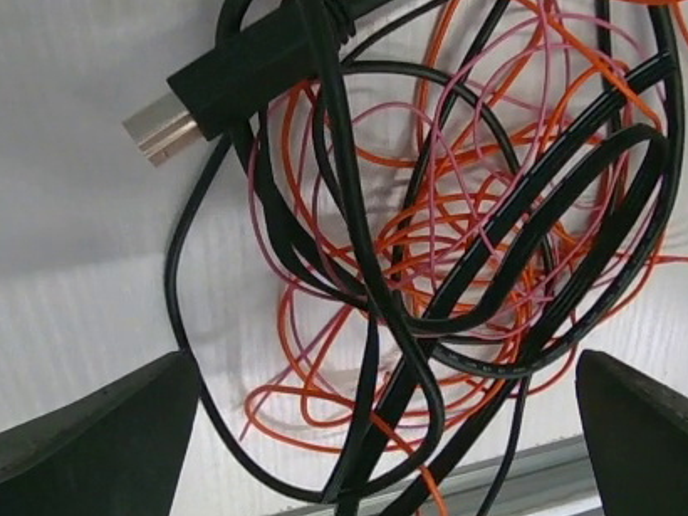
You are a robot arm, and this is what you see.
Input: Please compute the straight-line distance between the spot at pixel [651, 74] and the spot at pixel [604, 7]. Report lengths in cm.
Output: It comes to 2.5 cm.
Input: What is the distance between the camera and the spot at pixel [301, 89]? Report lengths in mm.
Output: Close to 166 mm.
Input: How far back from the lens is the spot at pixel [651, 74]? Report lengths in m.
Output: 0.190 m or so.
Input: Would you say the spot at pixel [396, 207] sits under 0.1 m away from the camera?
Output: no
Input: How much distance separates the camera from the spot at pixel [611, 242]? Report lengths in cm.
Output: I'd estimate 20.9 cm.
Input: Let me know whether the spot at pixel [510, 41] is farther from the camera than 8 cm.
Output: yes
